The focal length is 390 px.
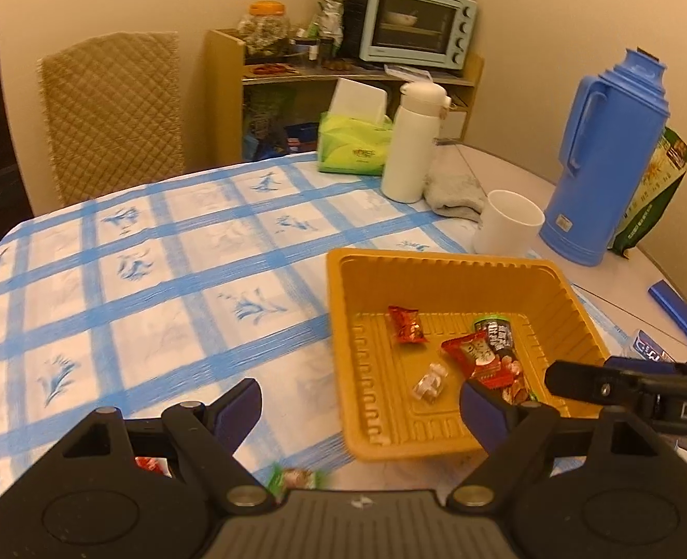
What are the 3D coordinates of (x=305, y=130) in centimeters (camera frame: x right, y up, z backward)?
(-14.2, 54.0, -132.5)

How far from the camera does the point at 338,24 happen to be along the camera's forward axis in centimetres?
109.8

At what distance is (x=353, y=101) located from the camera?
23.39 inches

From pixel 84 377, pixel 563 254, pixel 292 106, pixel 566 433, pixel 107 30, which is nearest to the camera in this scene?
pixel 566 433

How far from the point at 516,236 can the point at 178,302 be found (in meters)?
0.409

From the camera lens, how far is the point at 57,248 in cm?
42.8

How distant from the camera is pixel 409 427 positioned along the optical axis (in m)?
0.318

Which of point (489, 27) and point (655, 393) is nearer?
point (655, 393)

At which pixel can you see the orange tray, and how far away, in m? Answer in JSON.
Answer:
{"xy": [371, 357], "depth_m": 0.370}

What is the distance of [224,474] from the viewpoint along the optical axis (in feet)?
0.215

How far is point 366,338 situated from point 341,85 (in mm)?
421

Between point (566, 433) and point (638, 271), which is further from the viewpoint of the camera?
point (638, 271)

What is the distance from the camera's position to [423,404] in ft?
1.102

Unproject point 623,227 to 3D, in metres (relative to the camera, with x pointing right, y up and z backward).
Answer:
(0.499, 0.098, -0.557)

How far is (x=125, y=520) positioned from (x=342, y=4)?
1416 mm

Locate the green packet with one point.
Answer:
(296, 479)

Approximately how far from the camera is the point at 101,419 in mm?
80

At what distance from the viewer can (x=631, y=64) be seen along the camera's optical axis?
1.239 feet

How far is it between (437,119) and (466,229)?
17.2cm
